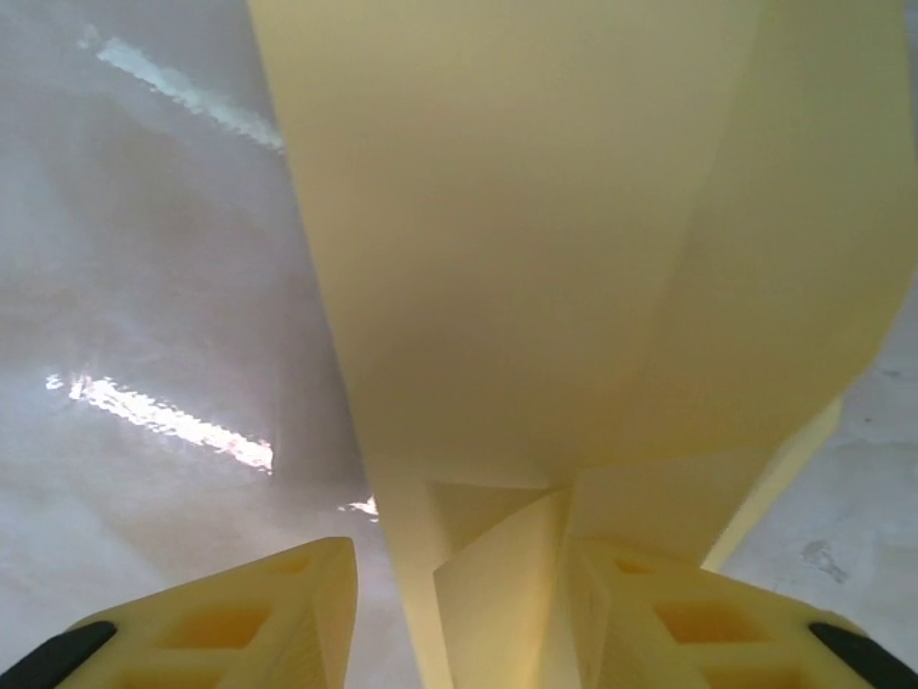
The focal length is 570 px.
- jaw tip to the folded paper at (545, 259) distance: 0.054 metres.
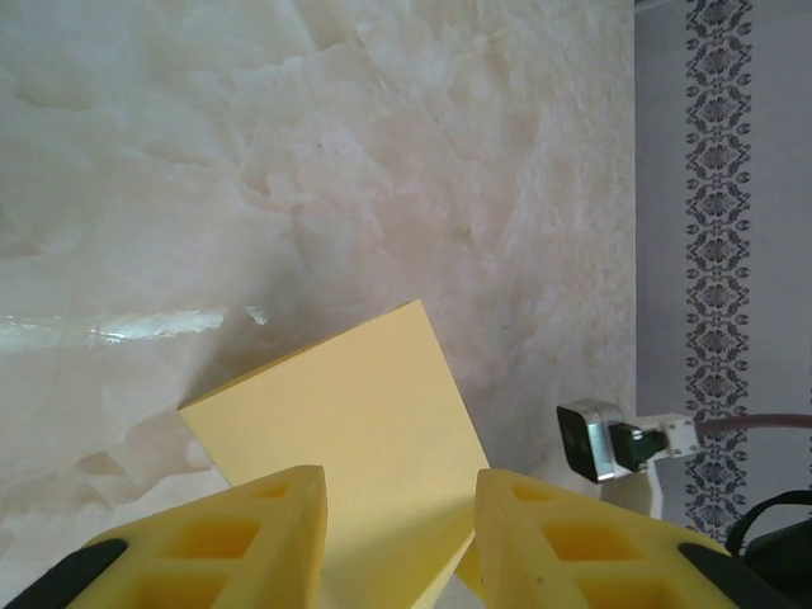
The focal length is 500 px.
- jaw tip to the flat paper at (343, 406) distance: 0.079 metres.
